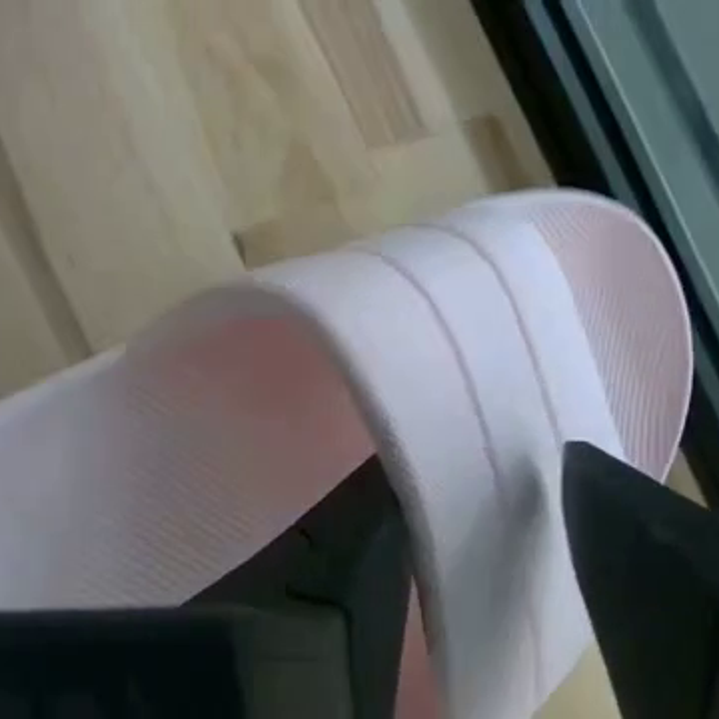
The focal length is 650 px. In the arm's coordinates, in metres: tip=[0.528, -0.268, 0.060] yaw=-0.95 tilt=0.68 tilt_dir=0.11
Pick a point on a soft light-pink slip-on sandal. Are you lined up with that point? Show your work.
Soft light-pink slip-on sandal: pixel (452, 346)
Where the gripper would land, going straight down: (505, 465)
Error right in the image ≈ -0.010 m
Error up in the image ≈ 0.020 m
Image right, in the arm's axes = (cos(yaw), sin(yaw)) = (cos(-0.95), sin(-0.95)) = (0.582, -0.813)
Image up, in the arm's axes = (-sin(yaw), cos(yaw)) = (0.813, 0.582)
Move = error right × image right + error up × image up = -0.010 × (0.582, -0.813) + 0.020 × (0.813, 0.582) = (0.010, 0.020) m
New position = tip + move = (0.528, -0.268) + (0.010, 0.020) = (0.538, -0.248) m
Distance to move = √(0.010² + 0.020²) = 0.022 m
Lined up (within 0.02 m)? 0.022 ≥ 0.02, so no
